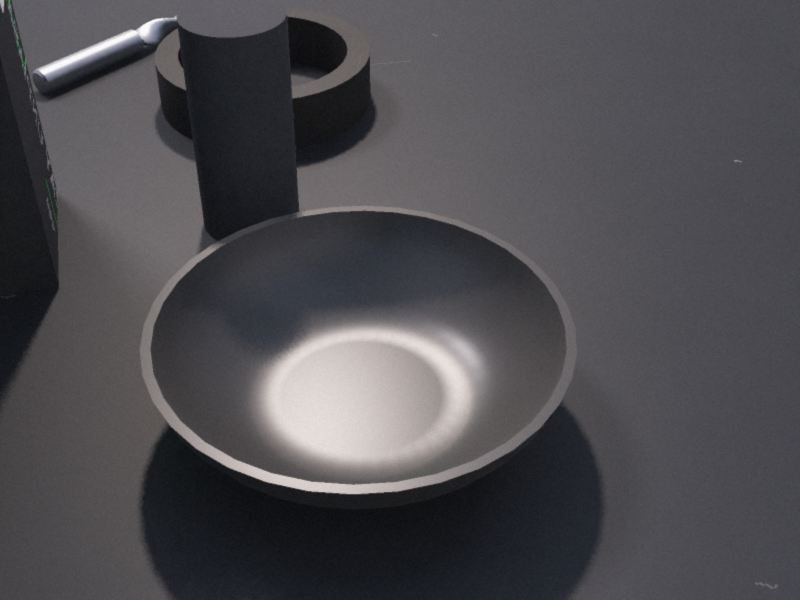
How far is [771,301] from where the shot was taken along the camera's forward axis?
0.36m

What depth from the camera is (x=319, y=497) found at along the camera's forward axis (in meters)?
0.25

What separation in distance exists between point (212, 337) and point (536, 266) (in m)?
0.10

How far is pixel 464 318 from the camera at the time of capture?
337mm

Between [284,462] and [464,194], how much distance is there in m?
0.16

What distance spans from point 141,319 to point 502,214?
0.477 ft

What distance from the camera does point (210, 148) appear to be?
0.36 meters

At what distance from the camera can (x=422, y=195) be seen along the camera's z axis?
412 millimetres

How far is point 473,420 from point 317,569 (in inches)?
2.65

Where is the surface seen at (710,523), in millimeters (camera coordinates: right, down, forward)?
(87, 62, 285)

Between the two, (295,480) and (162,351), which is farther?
(162,351)

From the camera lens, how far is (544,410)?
0.27 metres

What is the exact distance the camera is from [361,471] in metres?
0.29

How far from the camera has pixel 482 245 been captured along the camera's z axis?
1.103 feet

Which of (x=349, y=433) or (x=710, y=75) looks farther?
(x=710, y=75)

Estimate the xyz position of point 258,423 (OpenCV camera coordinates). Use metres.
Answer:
(-0.043, 0.037, 0.307)

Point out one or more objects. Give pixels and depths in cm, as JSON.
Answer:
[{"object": "cylinder", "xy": [240, 110], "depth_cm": 34.7}]

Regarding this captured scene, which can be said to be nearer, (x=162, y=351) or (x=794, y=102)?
(x=162, y=351)
